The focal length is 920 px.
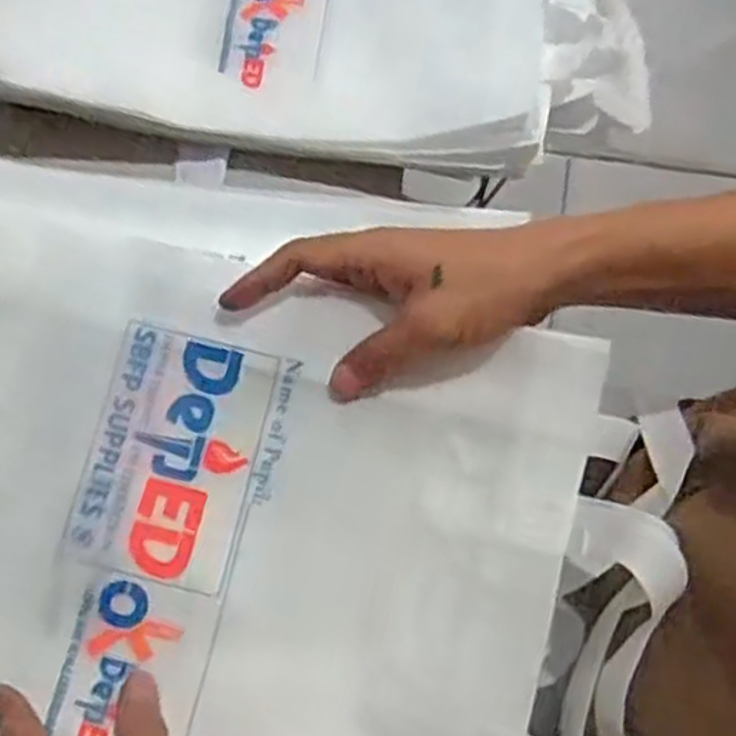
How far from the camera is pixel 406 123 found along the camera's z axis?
610 millimetres

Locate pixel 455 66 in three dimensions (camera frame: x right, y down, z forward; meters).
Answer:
(0.057, -0.202, 0.614)

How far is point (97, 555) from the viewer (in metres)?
0.455

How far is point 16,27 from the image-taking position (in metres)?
0.604

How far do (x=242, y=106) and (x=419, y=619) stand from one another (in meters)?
0.366

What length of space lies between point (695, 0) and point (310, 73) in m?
1.132

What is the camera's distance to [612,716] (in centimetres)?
42.1

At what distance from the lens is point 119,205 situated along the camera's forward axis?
1.623 feet

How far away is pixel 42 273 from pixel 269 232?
4.88 inches

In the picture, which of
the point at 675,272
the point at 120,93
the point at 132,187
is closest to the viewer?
the point at 675,272

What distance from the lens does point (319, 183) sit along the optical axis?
0.652m

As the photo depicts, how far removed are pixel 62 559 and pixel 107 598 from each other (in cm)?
3.0

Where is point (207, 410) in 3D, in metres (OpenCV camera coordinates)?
(-0.085, 0.022, 0.474)

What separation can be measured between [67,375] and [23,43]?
26.6 centimetres

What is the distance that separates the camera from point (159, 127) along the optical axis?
62.0cm

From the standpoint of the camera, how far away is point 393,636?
453 millimetres

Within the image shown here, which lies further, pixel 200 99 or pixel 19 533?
pixel 200 99

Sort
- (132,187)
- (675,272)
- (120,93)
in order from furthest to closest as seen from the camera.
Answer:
(120,93)
(132,187)
(675,272)

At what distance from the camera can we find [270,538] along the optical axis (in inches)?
18.38

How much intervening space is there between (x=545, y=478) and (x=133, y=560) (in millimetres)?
209

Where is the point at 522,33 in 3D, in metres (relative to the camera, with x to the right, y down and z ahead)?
(0.100, -0.220, 0.606)

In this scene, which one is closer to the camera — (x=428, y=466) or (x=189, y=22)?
(x=428, y=466)

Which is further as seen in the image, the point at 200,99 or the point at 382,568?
the point at 200,99
